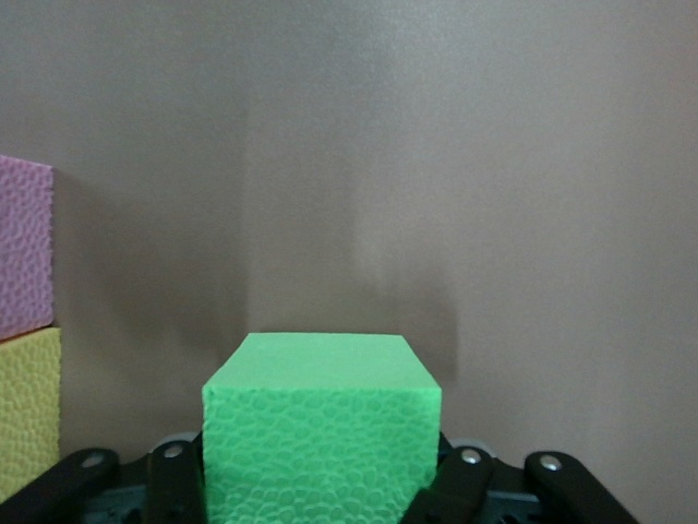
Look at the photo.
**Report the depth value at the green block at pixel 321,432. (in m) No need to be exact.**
0.10 metres or so.

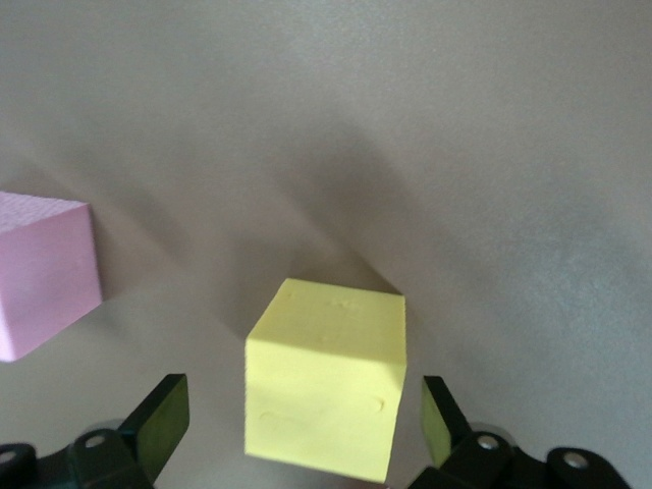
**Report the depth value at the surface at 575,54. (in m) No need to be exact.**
0.15 metres or so.

